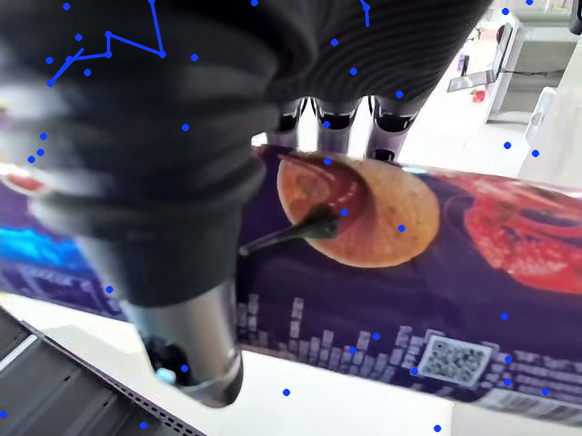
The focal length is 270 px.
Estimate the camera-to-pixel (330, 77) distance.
70 millimeters
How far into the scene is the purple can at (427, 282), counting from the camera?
79 millimeters
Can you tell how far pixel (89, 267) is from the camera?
90 millimeters
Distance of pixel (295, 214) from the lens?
88 millimeters
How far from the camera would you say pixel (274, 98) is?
69 millimeters
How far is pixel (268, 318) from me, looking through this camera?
85 millimeters
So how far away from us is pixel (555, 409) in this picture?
81 millimeters
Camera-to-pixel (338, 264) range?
82 millimeters
